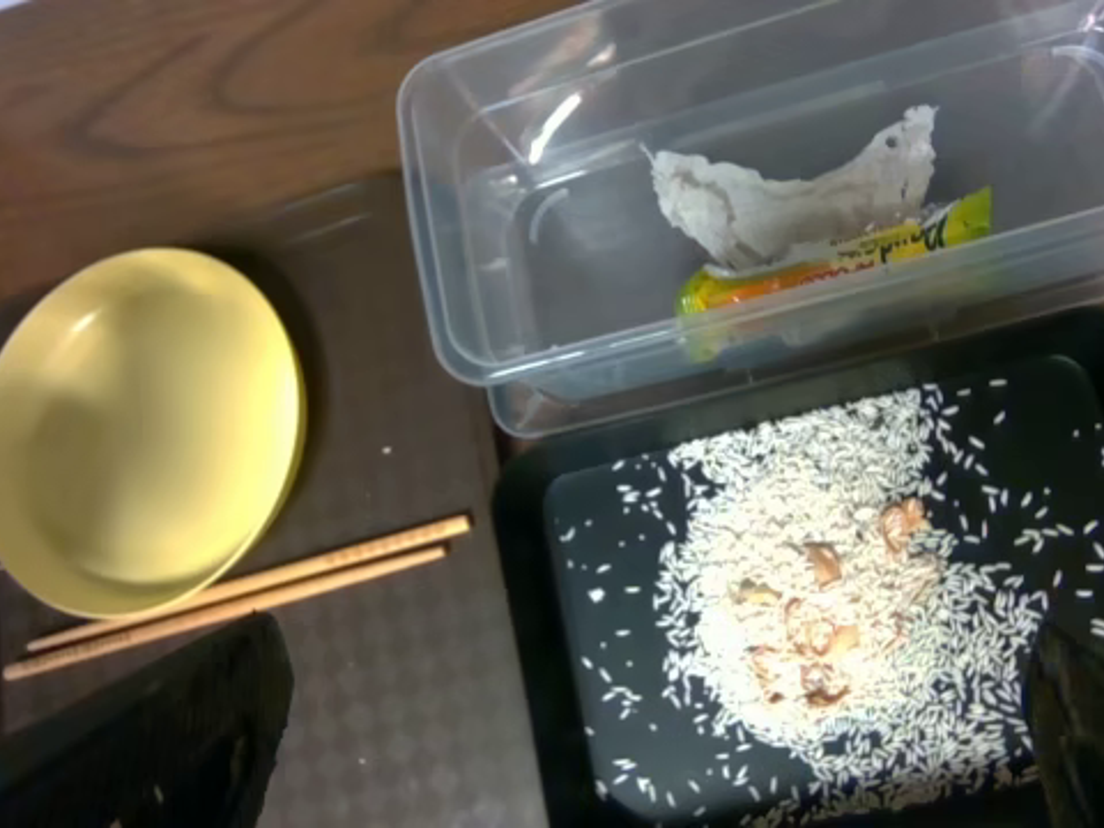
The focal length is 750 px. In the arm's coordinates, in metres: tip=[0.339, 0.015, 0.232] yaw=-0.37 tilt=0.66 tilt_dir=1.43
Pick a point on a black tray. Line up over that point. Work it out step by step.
Black tray: pixel (1091, 346)
Where the gripper would land: (740, 603)
Error right in the image ~ 0.149 m
Error up in the image ~ 0.108 m
Image right, in the arm's axes = (cos(yaw), sin(yaw)) = (cos(-0.37), sin(-0.37)) = (0.932, -0.362)
Image up, in the arm's axes = (-sin(yaw), cos(yaw)) = (0.362, 0.932)
Move = error right * image right + error up * image up = 0.149 * (0.932, -0.362) + 0.108 * (0.362, 0.932) = (0.178, 0.047) m
New position = tip + move = (0.339, 0.015) + (0.178, 0.047) = (0.517, 0.062) m
Length of the move = sqrt(0.178**2 + 0.047**2) = 0.184 m
Lined up already (within 0.02 m)? 0.184 >= 0.02, so no
